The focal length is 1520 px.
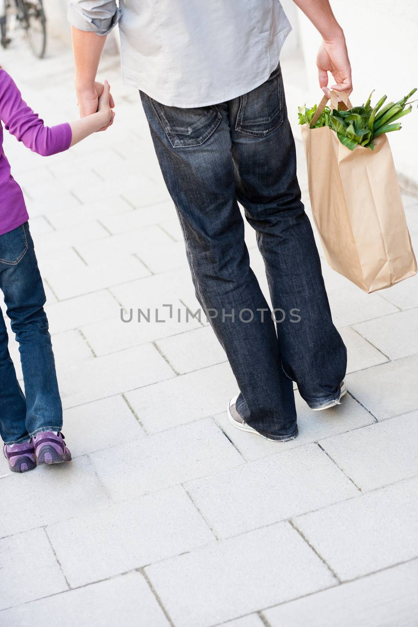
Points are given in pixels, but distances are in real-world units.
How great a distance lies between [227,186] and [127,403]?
1649mm

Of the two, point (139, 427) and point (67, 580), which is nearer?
point (67, 580)

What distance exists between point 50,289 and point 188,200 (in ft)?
11.8

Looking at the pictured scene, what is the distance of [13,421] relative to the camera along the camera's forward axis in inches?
205

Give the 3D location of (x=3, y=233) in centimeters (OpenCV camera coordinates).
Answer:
(-63, -25, 466)

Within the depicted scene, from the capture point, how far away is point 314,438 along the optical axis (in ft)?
16.3

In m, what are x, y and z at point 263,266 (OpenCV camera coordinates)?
(0.27, -0.23, 7.46)

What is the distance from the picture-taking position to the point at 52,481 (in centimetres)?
502

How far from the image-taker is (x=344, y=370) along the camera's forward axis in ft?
16.5

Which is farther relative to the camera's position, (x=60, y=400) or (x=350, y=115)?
(x=60, y=400)

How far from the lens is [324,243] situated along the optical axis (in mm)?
4902

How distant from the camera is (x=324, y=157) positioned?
4.52 meters

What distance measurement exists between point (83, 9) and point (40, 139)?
0.58 metres

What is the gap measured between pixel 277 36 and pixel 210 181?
0.45m

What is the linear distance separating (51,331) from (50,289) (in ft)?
2.99

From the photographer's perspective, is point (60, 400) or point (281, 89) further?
point (60, 400)

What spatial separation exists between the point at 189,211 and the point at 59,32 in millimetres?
20172

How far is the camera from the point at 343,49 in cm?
454

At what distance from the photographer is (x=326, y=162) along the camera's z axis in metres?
4.53

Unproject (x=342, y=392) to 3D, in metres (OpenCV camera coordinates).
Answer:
(0.46, 0.27, 5.20)

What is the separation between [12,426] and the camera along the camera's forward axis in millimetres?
5203
